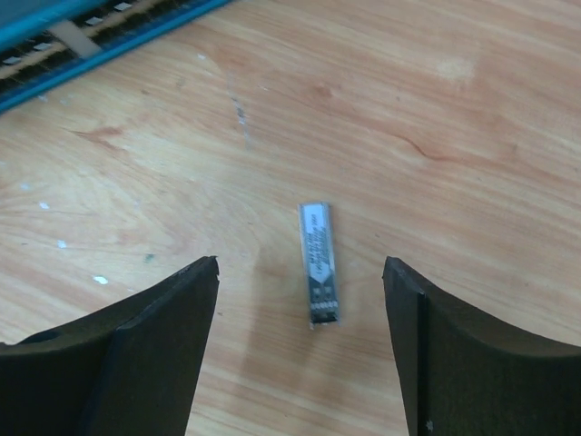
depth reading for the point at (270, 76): 19cm
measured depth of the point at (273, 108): 19cm
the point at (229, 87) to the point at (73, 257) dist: 11cm
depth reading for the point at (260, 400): 18cm
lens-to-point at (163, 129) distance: 20cm
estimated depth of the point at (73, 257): 19cm
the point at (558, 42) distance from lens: 18cm
